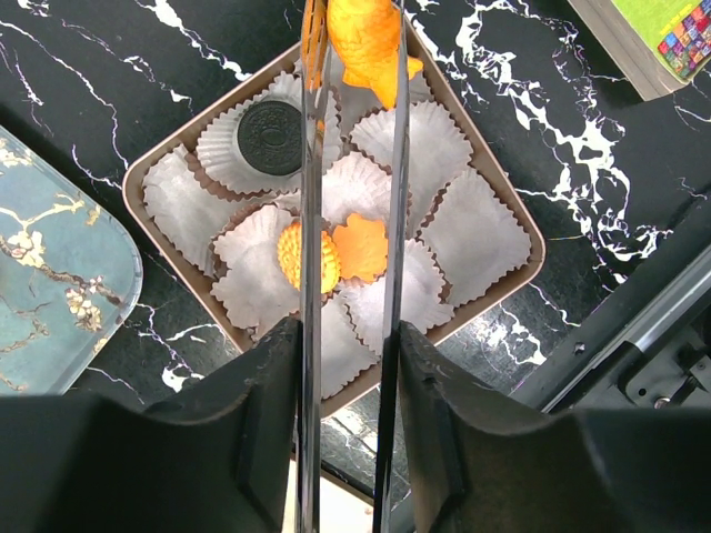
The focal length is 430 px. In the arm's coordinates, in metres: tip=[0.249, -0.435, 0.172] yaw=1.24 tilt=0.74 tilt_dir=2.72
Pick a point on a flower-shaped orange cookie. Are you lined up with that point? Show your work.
Flower-shaped orange cookie: pixel (361, 247)
Where the gripper would land if lowered vertically: (337, 276)
Gap right in the image: about 0.016 m
Gap up in the image: about 0.018 m
Image right, in the arm's axes = (cos(yaw), sin(yaw)) = (cos(1.24), sin(1.24)) = (0.325, 0.946)
Image up, in the arm's axes = (-sin(yaw), cos(yaw)) = (-0.946, 0.325)
Move = gap right * image right + gap up * image up = 0.016 * (0.325, 0.946) + 0.018 * (-0.946, 0.325) = (-0.012, 0.021) m
Target = tip + move = (0.249, -0.435) + (-0.012, 0.021) = (0.237, -0.414) m
Distance to move = sqrt((-0.012)^2 + 0.021^2) = 0.024 m
Lined up (within 0.02 m)? 0.024 >= 0.02, so no
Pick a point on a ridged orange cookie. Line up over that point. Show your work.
Ridged orange cookie: pixel (289, 253)
Where the gripper would land if lowered vertically: (337, 276)
Gap right in the image: about -0.029 m
Gap up in the image: about 0.013 m
Image right, in the arm's axes = (cos(yaw), sin(yaw)) = (cos(1.24), sin(1.24)) = (0.325, 0.946)
Image up, in the arm's axes = (-sin(yaw), cos(yaw)) = (-0.946, 0.325)
Move = gap right * image right + gap up * image up = -0.029 * (0.325, 0.946) + 0.013 * (-0.946, 0.325) = (-0.022, -0.023) m
Target = tip + move = (0.249, -0.435) + (-0.022, -0.023) = (0.227, -0.458) m
Distance to move = sqrt((-0.022)^2 + (-0.023)^2) = 0.032 m
Already lined up (within 0.02 m)? 0.032 >= 0.02, so no
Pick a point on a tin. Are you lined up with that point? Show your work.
Tin: pixel (136, 183)
Where the gripper would land if lowered vertically: (337, 276)
Gap right in the image: about -0.117 m
Gap up in the image: about 0.055 m
Image right, in the arm's axes = (cos(yaw), sin(yaw)) = (cos(1.24), sin(1.24)) = (0.325, 0.946)
Image up, in the arm's axes = (-sin(yaw), cos(yaw)) = (-0.946, 0.325)
Move = gap right * image right + gap up * image up = -0.117 * (0.325, 0.946) + 0.055 * (-0.946, 0.325) = (-0.090, -0.093) m
Target = tip + move = (0.249, -0.435) + (-0.090, -0.093) = (0.159, -0.528) m
Distance to move = sqrt((-0.090)^2 + (-0.093)^2) = 0.129 m
Lined up (within 0.02 m)? 0.129 >= 0.02, so no
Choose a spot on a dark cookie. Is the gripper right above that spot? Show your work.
Dark cookie: pixel (267, 136)
Where the gripper would land if lowered vertically: (337, 276)
Gap right in the image: about -0.043 m
Gap up in the image: about 0.087 m
Image right, in the arm's axes = (cos(yaw), sin(yaw)) = (cos(1.24), sin(1.24)) = (0.325, 0.946)
Image up, in the arm's axes = (-sin(yaw), cos(yaw)) = (-0.946, 0.325)
Move = gap right * image right + gap up * image up = -0.043 * (0.325, 0.946) + 0.087 * (-0.946, 0.325) = (-0.096, -0.012) m
Target = tip + move = (0.249, -0.435) + (-0.096, -0.012) = (0.153, -0.447) m
Distance to move = sqrt((-0.096)^2 + (-0.012)^2) = 0.097 m
Lined up (within 0.02 m)? 0.097 >= 0.02, so no
